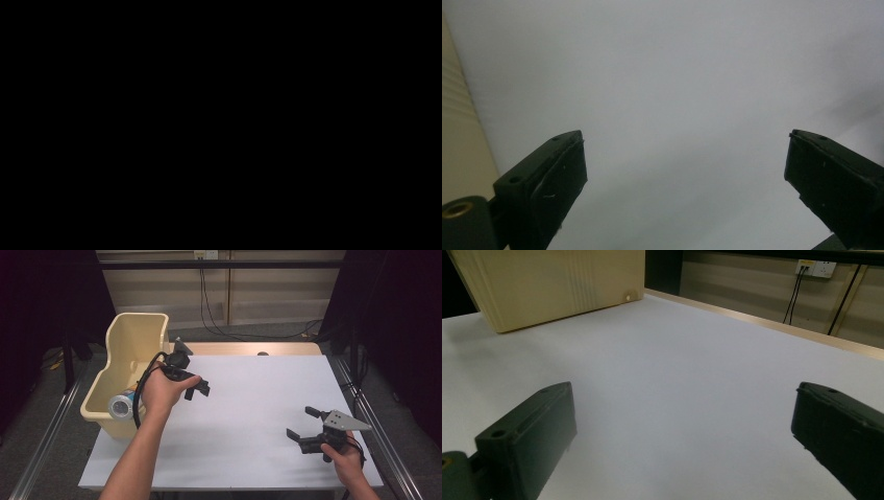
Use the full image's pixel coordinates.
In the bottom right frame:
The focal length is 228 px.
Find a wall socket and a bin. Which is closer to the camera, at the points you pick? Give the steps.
Wall socket: pixel (811, 268), depth ~ 115.0 cm
Bin: pixel (546, 286), depth ~ 39.7 cm
Depths: 39.7 < 115.0
Closer to the camera: bin
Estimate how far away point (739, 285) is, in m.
1.427
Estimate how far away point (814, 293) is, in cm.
120.1
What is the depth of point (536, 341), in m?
0.364
